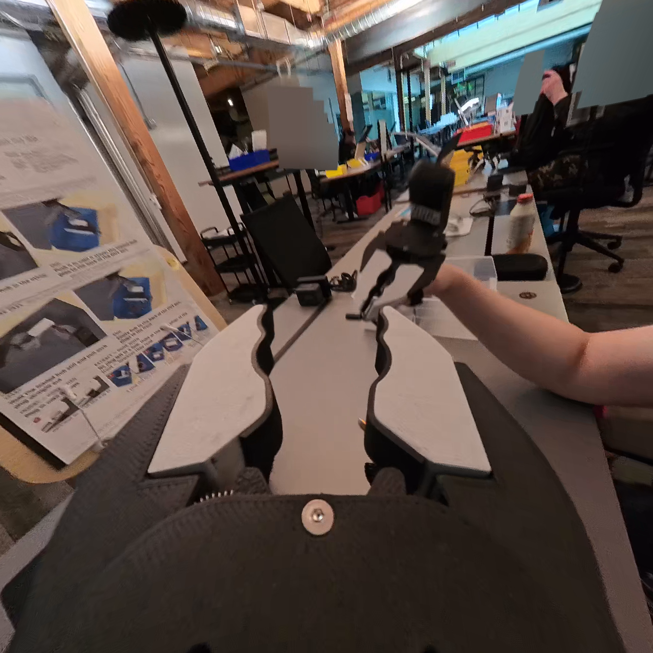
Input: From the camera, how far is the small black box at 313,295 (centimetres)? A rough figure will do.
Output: The small black box at 313,295 sits about 85cm away.
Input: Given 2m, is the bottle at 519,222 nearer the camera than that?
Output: Yes.
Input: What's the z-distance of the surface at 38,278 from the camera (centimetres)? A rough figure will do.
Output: It's roughly 37cm from the lens.
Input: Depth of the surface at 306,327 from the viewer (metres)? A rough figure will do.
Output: That's 0.78m.
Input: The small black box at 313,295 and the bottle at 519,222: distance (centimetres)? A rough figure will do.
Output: Around 67cm.
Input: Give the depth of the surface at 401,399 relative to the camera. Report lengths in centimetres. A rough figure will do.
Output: Close to 8cm.
